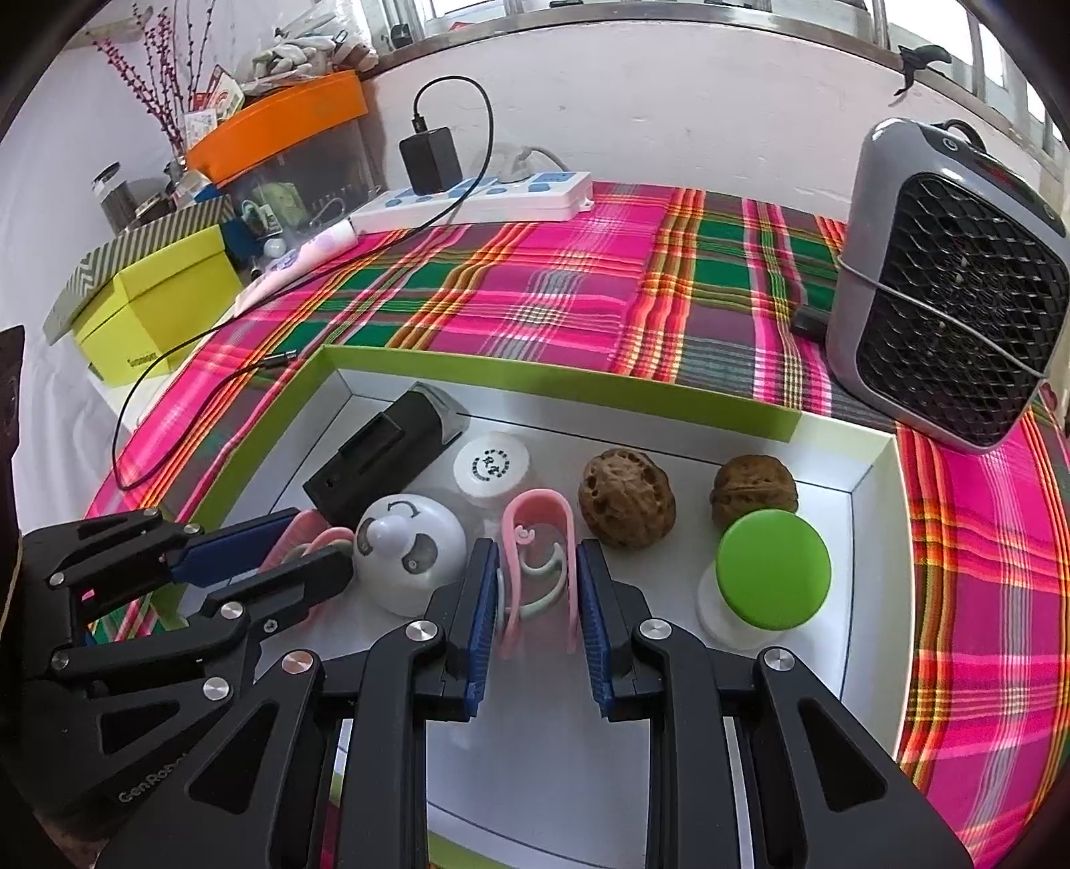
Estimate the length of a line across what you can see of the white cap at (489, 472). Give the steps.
Actual size: about 2.6 cm
Endpoints: (462, 493), (524, 446)
Size in the image = sqrt((524 - 462)^2 + (493 - 446)^2) = 78 px
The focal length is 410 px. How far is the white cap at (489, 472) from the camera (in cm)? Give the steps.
Distance from the camera = focal length * actual size / size in the image = 410 * 2.6 / 78 = 13.7 cm
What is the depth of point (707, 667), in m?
0.07
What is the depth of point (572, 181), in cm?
29.9
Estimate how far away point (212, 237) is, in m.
0.31
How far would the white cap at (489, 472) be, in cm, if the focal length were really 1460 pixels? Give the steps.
Distance from the camera = focal length * actual size / size in the image = 1460 * 2.6 / 78 = 48.7 cm
